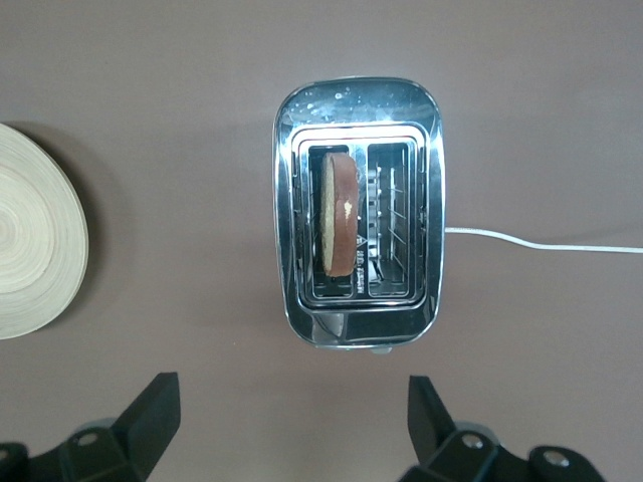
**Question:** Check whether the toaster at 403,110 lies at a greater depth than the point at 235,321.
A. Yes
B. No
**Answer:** B

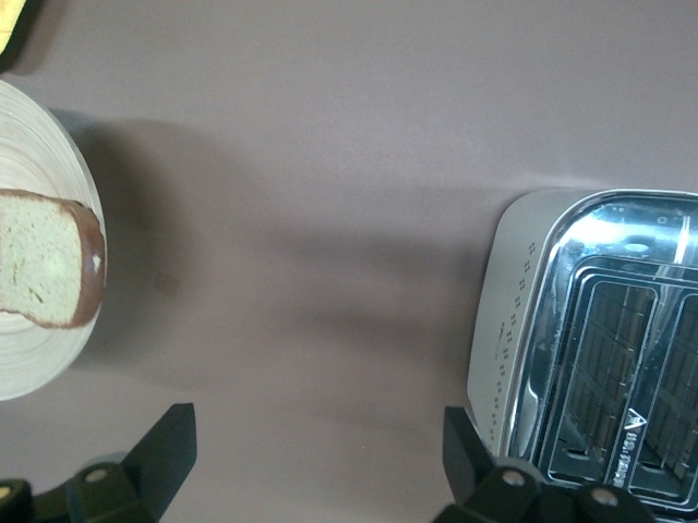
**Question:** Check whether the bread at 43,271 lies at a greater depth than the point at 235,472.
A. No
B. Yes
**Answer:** A

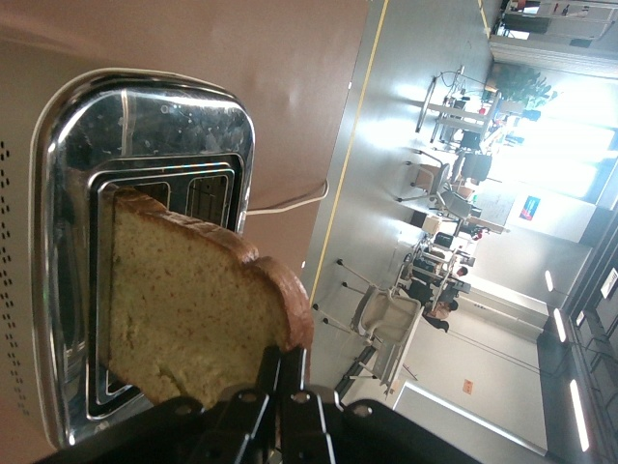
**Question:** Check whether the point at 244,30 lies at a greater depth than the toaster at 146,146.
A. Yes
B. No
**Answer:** A

